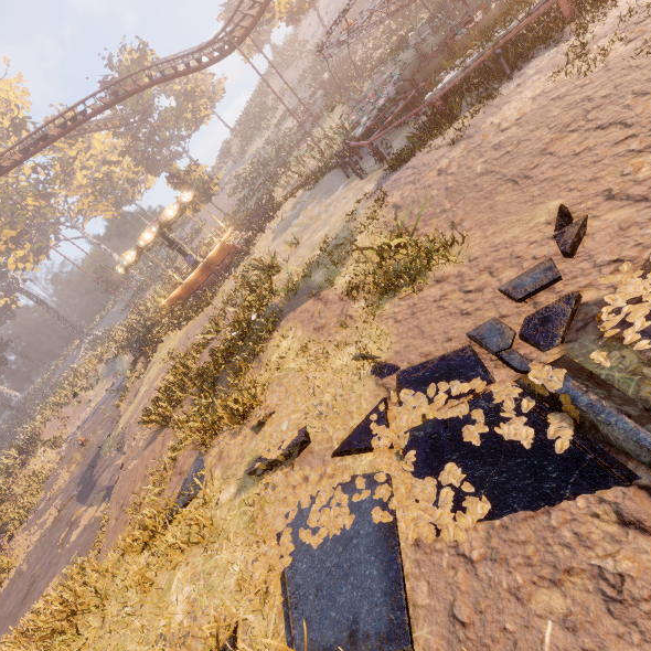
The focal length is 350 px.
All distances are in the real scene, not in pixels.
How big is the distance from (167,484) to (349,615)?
5.55 m

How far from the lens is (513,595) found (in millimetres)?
2615

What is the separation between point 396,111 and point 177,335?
15.0 metres

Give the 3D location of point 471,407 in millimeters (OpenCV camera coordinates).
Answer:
(1479, 835, 3639)

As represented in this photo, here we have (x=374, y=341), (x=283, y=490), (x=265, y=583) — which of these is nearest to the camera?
(x=265, y=583)

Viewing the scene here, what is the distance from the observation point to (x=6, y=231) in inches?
1773

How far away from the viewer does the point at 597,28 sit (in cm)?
708

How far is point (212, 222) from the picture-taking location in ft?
151

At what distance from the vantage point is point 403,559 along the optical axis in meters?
3.31

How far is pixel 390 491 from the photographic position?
3.83 metres

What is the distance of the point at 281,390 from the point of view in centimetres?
649

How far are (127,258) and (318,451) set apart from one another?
22397mm

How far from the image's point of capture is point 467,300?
5065mm

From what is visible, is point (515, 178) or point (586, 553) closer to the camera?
point (586, 553)

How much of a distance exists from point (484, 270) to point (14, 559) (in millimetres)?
20135

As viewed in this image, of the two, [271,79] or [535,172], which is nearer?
[535,172]

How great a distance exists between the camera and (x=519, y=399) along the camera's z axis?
11.1 feet

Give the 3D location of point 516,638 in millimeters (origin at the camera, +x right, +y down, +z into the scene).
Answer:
(1302, 2135, 2455)

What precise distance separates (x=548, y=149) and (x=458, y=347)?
13.0 ft

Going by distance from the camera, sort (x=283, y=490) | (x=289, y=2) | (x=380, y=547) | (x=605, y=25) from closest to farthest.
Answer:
(x=380, y=547)
(x=283, y=490)
(x=605, y=25)
(x=289, y=2)

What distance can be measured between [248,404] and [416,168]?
7.34m

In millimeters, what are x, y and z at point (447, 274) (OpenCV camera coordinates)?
(1976, -837, 5822)
